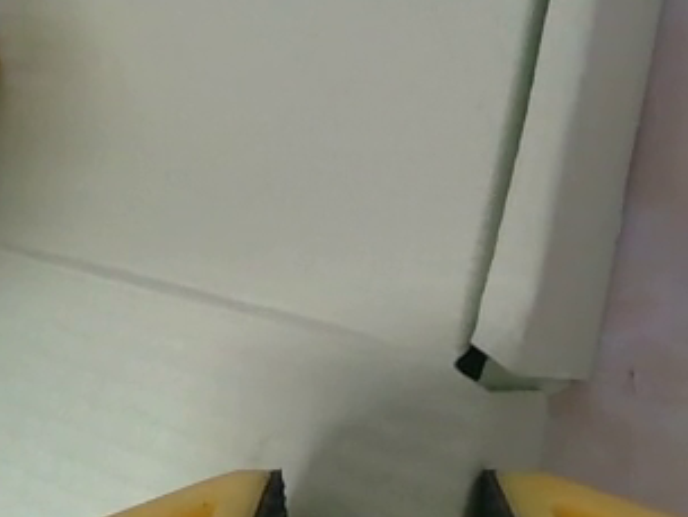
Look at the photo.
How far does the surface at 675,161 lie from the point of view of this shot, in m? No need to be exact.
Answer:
around 0.12 m
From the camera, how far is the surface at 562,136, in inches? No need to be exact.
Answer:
around 4 in
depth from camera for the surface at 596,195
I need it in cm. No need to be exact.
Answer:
around 11 cm
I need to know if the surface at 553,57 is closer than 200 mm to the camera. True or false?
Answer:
true
